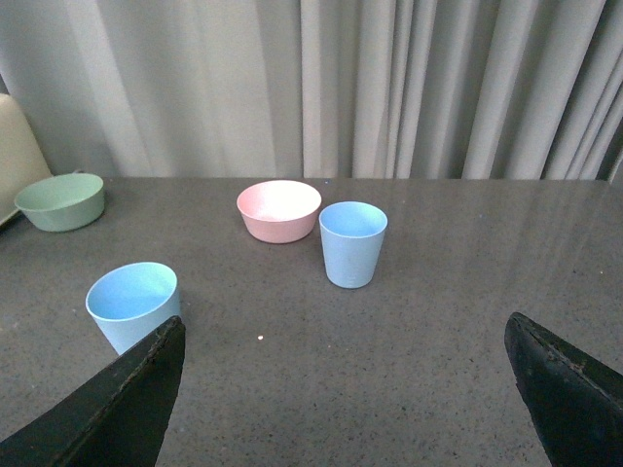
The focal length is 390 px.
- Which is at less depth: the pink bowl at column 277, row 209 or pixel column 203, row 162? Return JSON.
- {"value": "pink bowl at column 277, row 209"}
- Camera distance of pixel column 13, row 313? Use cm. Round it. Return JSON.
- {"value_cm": 44}
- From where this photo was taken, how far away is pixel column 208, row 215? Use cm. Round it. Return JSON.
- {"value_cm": 63}
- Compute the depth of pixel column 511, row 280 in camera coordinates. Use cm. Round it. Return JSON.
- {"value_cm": 48}
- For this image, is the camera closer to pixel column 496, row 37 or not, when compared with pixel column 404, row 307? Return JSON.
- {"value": false}
